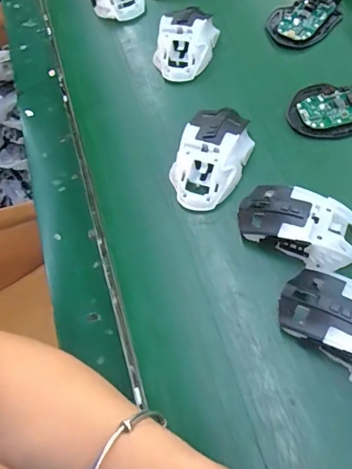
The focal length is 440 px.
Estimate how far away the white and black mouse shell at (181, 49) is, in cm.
52.4
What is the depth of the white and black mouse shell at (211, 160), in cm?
43.8
